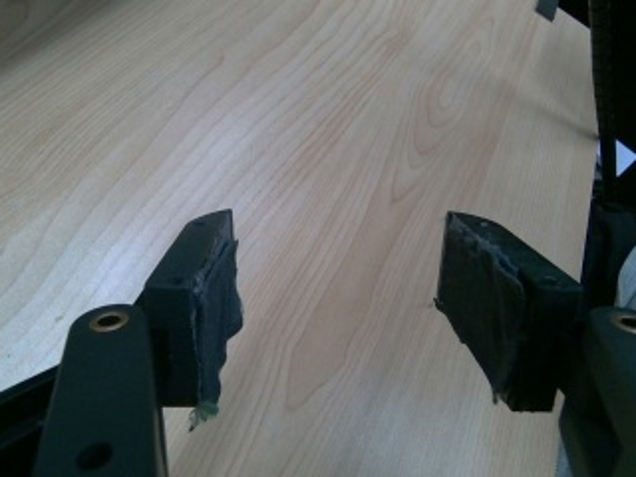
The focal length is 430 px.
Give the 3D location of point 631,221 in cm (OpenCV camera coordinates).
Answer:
(22.5, -1.2, 31.9)

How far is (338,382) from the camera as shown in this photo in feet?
0.617

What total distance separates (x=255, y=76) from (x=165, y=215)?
0.108 m

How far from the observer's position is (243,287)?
0.628ft

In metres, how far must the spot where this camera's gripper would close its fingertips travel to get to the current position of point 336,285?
0.100

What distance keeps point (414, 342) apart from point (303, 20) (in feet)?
0.726

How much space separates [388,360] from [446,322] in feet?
0.137

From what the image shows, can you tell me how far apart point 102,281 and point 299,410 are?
9.6 cm

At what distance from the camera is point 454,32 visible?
355 millimetres

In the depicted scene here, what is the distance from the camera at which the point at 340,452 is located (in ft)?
0.576

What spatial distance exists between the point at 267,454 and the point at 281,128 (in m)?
0.164

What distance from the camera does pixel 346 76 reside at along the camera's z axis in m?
0.282

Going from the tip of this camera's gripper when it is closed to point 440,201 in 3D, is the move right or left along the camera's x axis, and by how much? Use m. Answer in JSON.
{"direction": "right", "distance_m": 0.068}

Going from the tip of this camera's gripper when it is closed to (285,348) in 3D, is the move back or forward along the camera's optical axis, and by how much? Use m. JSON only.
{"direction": "forward", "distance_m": 0.074}

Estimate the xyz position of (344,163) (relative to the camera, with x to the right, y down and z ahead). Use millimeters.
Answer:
(15, -42, 247)

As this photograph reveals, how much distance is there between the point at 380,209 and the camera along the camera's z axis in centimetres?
24.1

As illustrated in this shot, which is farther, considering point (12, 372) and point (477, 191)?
point (477, 191)

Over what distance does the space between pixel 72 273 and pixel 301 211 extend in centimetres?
10.8

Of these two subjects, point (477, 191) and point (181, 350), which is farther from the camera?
point (477, 191)

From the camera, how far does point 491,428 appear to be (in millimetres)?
206

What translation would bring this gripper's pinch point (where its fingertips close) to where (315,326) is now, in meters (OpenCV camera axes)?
(-0.006, 0.038, 0.084)

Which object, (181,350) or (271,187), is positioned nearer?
(181,350)

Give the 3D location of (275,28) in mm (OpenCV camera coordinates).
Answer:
(-28, -136, 278)

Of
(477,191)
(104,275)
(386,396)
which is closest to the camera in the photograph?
(104,275)

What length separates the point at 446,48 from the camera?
0.340m

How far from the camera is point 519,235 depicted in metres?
0.274

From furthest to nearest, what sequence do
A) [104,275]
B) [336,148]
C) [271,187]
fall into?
[336,148], [271,187], [104,275]
